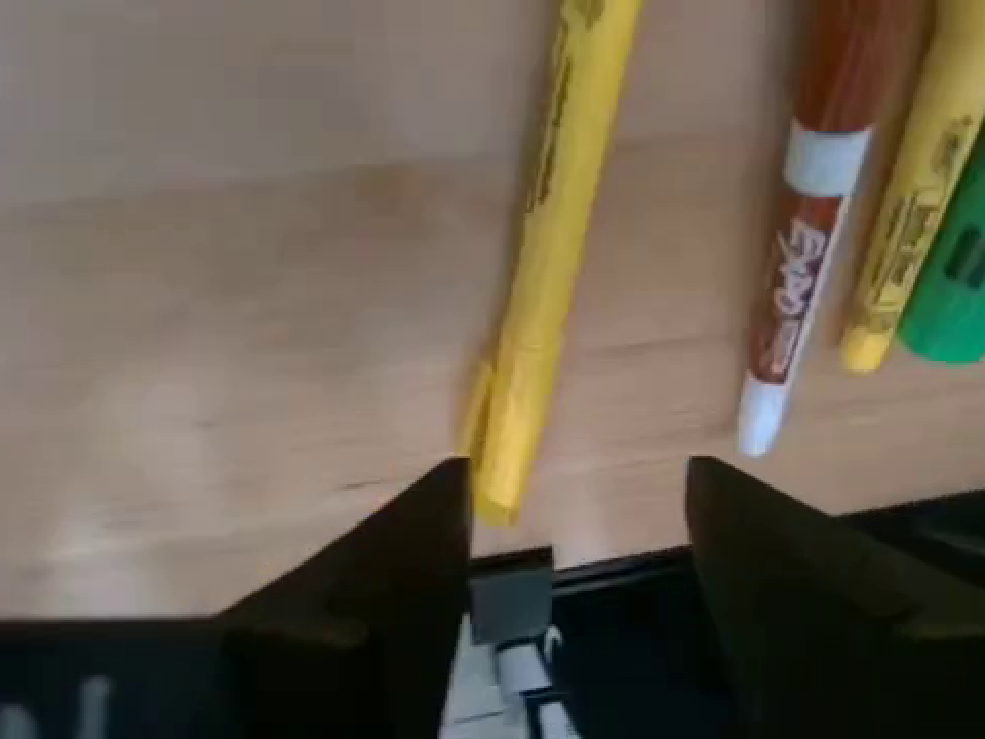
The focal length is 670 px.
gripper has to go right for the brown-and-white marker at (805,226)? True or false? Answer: True
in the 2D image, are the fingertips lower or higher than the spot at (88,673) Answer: Higher
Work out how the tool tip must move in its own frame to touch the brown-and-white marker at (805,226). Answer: 3.8 cm to the right, 4.1 cm up, 1.8 cm forward
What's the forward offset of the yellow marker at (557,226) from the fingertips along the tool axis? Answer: About 1.1 cm
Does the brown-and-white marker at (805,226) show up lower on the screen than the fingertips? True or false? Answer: False
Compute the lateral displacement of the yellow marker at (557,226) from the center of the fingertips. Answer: 0.5 cm to the left
